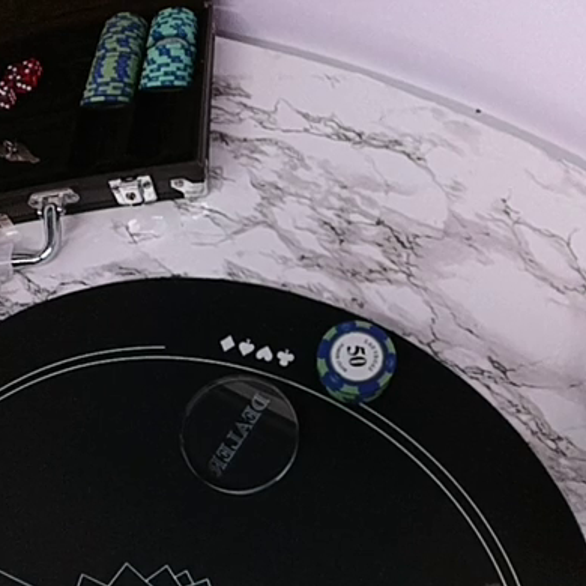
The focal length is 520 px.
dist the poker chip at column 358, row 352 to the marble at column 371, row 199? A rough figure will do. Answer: around 5 inches
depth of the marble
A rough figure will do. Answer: around 13 inches
